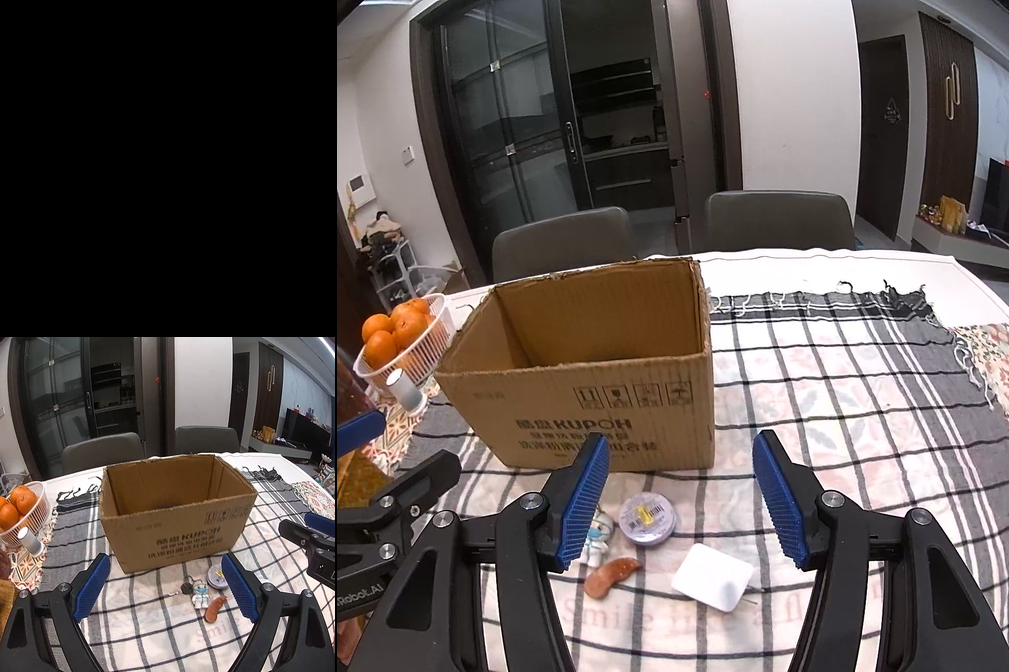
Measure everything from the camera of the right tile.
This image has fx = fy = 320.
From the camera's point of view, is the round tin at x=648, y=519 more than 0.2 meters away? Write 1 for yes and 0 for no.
1
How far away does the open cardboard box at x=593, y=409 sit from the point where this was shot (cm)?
approx. 22.4 centimeters
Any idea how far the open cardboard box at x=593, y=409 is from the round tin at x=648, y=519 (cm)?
approx. 10.8 centimeters
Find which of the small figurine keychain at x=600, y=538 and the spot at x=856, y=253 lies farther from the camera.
the spot at x=856, y=253
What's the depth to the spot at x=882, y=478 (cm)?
approx. 24.4 centimeters
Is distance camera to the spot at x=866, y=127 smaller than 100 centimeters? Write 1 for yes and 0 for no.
0
